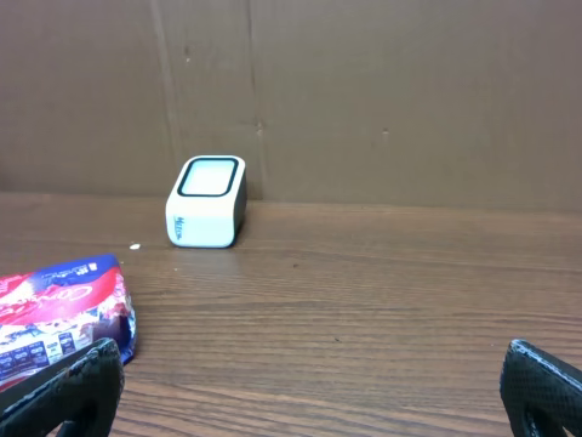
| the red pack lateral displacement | 22.2 cm left |
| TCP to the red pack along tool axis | 17.2 cm |
